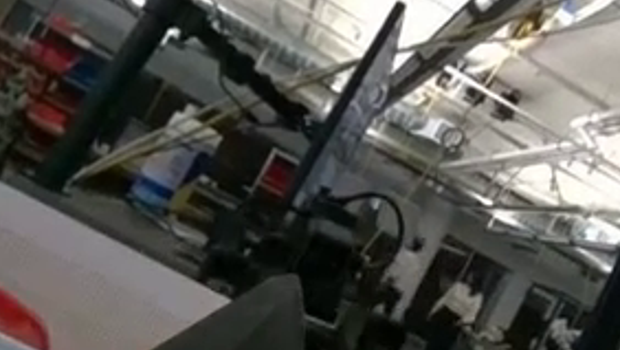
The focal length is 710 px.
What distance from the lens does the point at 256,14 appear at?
14.663 feet

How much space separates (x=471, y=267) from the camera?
4.543 m

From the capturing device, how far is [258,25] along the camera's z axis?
4.478 m

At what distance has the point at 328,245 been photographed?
2.146 ft

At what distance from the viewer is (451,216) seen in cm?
476.6

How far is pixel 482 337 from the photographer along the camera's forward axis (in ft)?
14.415

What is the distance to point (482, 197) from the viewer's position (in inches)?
184.85

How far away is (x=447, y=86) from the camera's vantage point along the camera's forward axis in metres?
4.529
